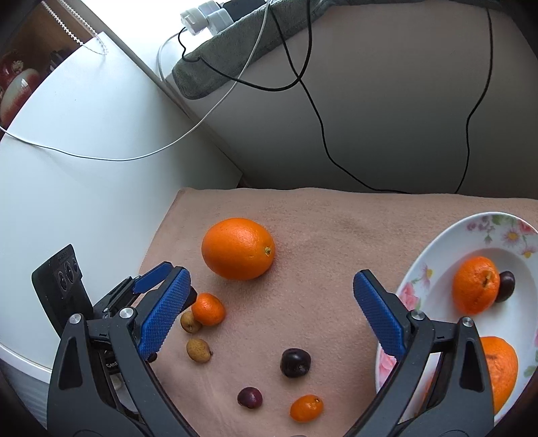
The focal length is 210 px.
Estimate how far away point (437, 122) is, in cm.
19.7
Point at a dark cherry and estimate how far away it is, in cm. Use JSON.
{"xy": [296, 360], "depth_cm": 12.9}
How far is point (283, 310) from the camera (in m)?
0.18
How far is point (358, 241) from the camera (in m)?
0.17
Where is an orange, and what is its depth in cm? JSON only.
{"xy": [238, 248], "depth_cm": 17.8}
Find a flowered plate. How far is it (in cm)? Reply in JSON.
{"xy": [424, 275], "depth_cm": 10.8}
